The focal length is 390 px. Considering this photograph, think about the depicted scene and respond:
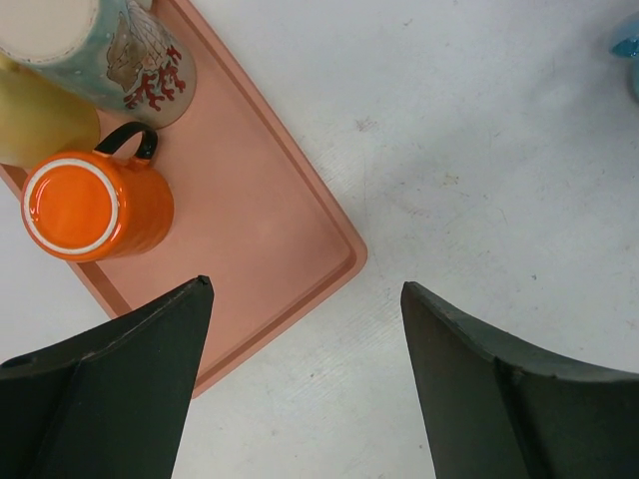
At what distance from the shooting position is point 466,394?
8.4 centimetres

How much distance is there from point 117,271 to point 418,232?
0.29 m

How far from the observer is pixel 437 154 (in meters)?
0.38

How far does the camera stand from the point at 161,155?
0.37m

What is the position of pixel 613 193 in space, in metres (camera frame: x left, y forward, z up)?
(-0.285, 0.374, 0.049)

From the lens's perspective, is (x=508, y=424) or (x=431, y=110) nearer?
(x=508, y=424)

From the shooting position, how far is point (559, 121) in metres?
0.37

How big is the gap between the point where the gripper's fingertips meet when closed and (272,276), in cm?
22.8

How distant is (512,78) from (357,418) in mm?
365

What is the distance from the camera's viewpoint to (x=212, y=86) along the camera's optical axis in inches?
14.19

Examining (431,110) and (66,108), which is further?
(431,110)

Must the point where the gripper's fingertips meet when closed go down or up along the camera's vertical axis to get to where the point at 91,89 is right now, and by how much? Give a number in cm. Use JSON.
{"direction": "up", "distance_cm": 12.3}

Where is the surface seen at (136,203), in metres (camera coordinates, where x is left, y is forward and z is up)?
(0.139, 0.300, 0.032)

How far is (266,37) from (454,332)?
0.36m

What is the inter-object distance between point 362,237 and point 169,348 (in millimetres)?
287

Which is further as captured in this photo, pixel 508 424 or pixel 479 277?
pixel 479 277

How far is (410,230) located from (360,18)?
0.673 ft

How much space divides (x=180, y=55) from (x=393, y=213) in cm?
23.4

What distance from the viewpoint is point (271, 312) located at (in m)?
0.38

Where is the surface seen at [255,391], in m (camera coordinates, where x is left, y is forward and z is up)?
(0.063, 0.398, -0.150)

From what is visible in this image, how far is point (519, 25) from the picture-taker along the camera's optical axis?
363 mm

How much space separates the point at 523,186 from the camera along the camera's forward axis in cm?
37.5

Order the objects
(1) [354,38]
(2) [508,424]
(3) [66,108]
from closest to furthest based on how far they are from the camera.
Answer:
(2) [508,424], (3) [66,108], (1) [354,38]

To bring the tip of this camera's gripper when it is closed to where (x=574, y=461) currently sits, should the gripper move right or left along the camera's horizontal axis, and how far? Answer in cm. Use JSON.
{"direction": "right", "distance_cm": 4.0}

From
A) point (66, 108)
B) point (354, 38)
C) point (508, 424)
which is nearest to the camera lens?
point (508, 424)

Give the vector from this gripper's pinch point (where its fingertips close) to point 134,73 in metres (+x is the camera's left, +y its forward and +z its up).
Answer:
(0.124, 0.124, 0.137)

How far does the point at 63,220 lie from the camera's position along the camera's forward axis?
286mm
